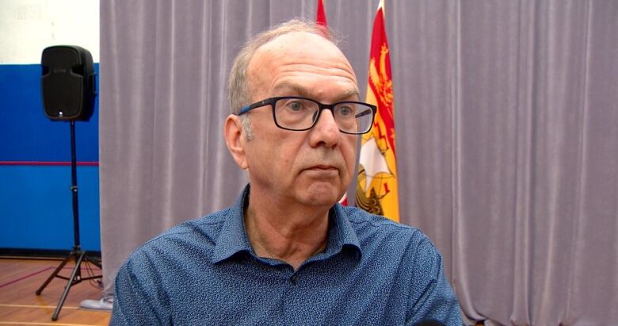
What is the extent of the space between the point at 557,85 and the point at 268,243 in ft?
7.93

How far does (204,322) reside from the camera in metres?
1.01

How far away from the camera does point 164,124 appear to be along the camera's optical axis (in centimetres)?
357

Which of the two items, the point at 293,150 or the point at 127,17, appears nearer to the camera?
the point at 293,150

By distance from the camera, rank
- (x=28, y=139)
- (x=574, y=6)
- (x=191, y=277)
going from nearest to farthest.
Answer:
(x=191, y=277) → (x=574, y=6) → (x=28, y=139)

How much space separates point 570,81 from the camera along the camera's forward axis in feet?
9.77

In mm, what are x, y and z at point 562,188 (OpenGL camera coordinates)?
(1445, -145, -3002)

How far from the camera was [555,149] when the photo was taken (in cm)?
298

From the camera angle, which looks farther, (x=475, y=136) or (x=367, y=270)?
(x=475, y=136)

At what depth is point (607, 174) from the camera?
9.74 ft

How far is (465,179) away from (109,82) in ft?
7.98

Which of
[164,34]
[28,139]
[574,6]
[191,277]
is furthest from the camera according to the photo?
[28,139]

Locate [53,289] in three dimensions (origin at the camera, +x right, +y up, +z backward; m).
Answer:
(-1.82, -0.90, -3.74)

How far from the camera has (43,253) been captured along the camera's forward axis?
477 centimetres

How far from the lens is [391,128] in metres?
2.82

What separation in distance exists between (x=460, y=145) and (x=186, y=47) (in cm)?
190

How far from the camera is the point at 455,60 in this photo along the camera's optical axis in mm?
3133

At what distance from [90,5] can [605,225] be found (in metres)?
4.38

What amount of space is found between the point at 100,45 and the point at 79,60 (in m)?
0.19

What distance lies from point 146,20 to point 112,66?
1.27 feet

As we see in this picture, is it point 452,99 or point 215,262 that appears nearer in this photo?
point 215,262

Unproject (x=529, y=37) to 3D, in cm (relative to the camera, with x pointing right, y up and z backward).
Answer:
(126, 71, -300)

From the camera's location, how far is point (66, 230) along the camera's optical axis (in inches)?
186
